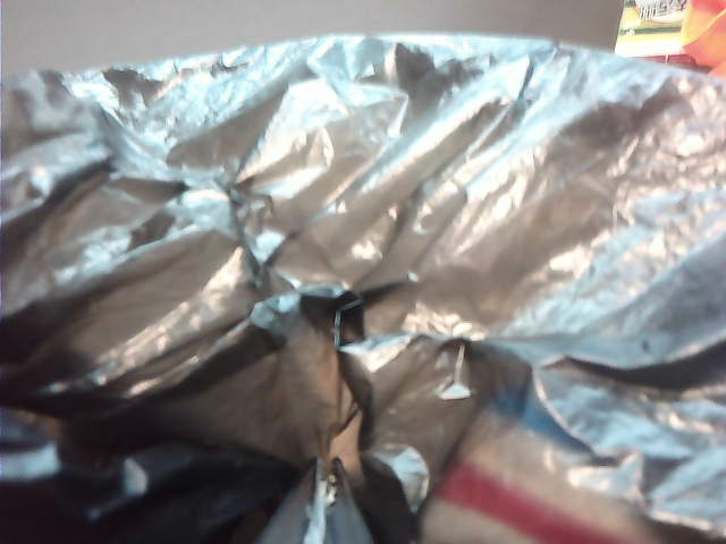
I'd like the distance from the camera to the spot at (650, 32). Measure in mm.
534
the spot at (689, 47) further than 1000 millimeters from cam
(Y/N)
N
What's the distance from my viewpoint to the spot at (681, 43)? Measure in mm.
497
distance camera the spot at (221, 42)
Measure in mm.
665
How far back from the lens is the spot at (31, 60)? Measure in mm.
682
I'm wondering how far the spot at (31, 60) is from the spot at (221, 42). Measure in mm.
259
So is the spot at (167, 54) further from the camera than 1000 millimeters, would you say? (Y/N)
N
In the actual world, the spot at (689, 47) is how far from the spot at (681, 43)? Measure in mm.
14
